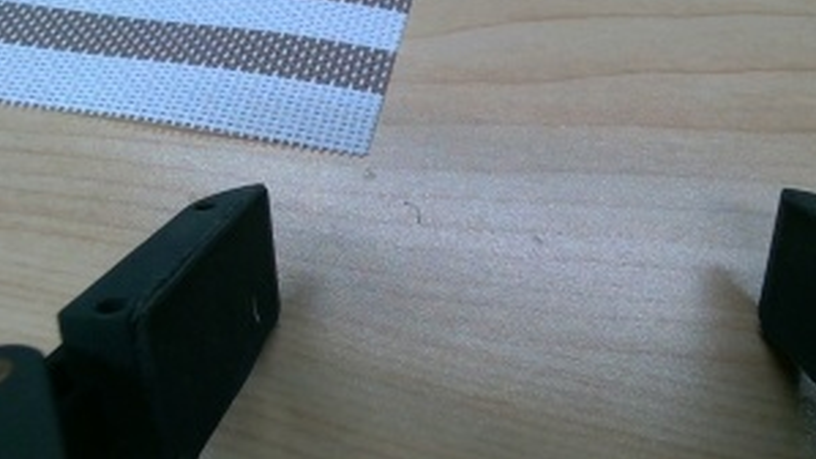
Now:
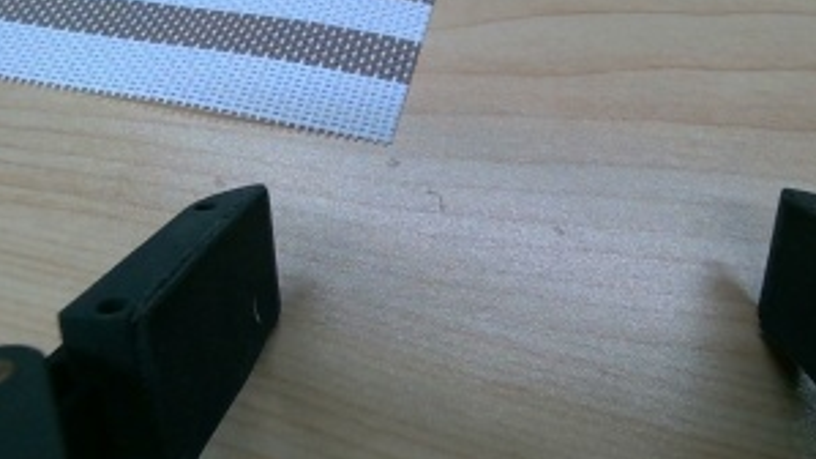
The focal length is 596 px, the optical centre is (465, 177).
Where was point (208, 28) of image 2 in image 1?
[180, 42]
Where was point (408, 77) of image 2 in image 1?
[383, 88]
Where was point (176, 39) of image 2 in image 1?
[146, 54]
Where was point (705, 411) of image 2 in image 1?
[687, 419]
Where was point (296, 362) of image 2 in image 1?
[272, 381]
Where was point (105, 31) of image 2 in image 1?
[74, 47]
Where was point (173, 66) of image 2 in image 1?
[144, 82]
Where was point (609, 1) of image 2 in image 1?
[585, 5]
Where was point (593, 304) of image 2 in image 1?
[573, 314]
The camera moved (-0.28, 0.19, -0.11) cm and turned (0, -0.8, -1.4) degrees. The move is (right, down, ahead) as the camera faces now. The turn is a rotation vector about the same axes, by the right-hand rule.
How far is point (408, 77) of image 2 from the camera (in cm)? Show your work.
Same point in image 1: (383, 88)
Lens distortion: small
With the camera's turn undone = (383, 88) rotated by (0, 0.8, 1.4) degrees = (394, 86)
Parallax in x = 394 - 408 = -14 px
Pixels from centre = 394 - 465 = -71 px
Depth = (focal length × move right - pixels from centre × move ahead) / parallax = (596 × (-0.28) - (-71) × (-0.11)) / (-14) = (-166.88 - 7.81) / (-14) = -174.69 / (-14) = 12.5 cm
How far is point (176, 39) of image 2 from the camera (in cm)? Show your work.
Same point in image 1: (146, 54)
Lens distortion: small
With the camera's turn undone = (146, 54) rotated by (0, 0.8, 1.4) degrees = (160, 47)
Parallax in x = 160 - 176 = -16 px
Pixels from centre = 160 - 465 = -305 px
Depth = (focal length × move right - pixels from centre × move ahead) / parallax = (596 × (-0.28) - (-305) × (-0.11)) / (-16) = (-166.88 - 33.55) / (-16) = -200.43 / (-16) = 12.5 cm
